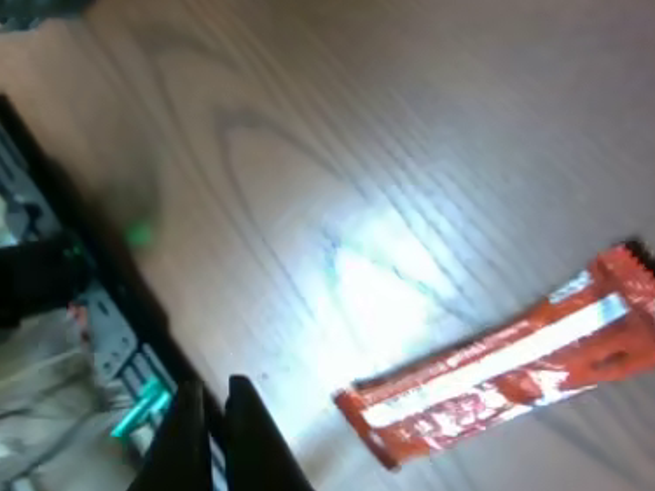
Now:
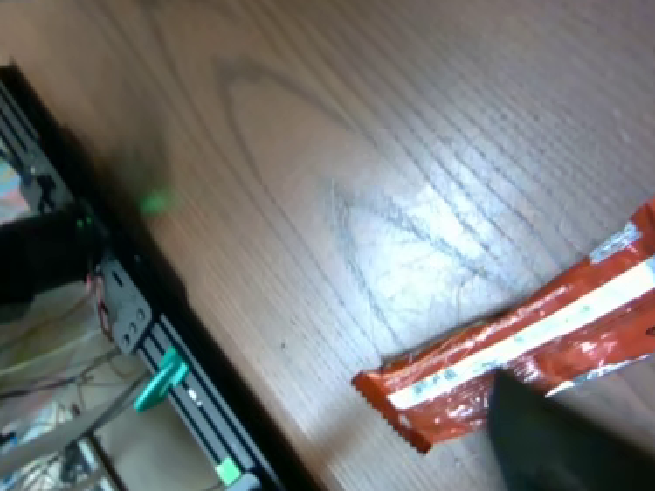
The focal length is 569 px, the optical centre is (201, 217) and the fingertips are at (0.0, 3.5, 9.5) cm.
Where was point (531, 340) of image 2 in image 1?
[494, 368]
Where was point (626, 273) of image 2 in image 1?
[578, 313]
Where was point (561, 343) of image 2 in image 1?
[520, 371]
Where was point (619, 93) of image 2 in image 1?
[577, 164]
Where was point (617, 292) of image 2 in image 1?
[569, 329]
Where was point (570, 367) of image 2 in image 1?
[527, 393]
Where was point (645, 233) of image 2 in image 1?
[596, 280]
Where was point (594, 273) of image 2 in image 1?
[552, 311]
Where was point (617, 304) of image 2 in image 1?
[569, 340]
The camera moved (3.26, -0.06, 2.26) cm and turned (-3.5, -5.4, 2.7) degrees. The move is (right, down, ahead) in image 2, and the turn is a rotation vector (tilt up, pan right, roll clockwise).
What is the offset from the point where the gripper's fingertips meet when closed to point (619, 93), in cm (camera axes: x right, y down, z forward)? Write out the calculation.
In image 1: (577, 164)
Lens distortion: small
With the camera's turn undone = (577, 164) rotated by (3.5, 5.4, -2.7) degrees = (659, 103)
Shift in x = 659 − 619 = 40 px
Pixels from centre = 659 − 201 = 458 px
Depth = (focal length × move right − pixels from centre × move ahead) / shift = (569 × 3.26 − 458 × 2.26) / 40 = (1854.94 − 1035.08) / 40 = 819.86 / 40 = 20.5 cm
Right of the camera ≈ 15.3 cm
Down from the camera ≈ -4.6 cm
Offset = (right, down, depth) − fingertips = (15.3, -4.6, 20.5) − (0.0, 3.5, 9.5) = (15.3, -8.1, 11.0) cm
Between the fingers? no
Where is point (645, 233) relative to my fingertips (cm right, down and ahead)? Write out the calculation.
In image 1: (596, 280)
Lens distortion: small
With the camera's turn undone = (596, 280) rotated by (3.5, 5.4, -2.7) degrees = (681, 227)
Shift in x = 681 − 645 = 36 px
Pixels from centre = 681 − 201 = 480 px
Depth = (focal length × move right − pixels from centre × move ahead) / shift = (569 × 3.26 − 480 × 2.26) / 36 = (1854.94 − 1084.8) / 36 = 770.14 / 36 = 21.4 cm
Right of the camera ≈ 17.0 cm
Down from the camera ≈ 0.6 cm
Offset = (right, down, depth) − fingertips = (17.0, 0.6, 21.4) − (0.0, 3.5, 9.5) = (17.0, -2.9, 11.9) cm
Between the fingers? no
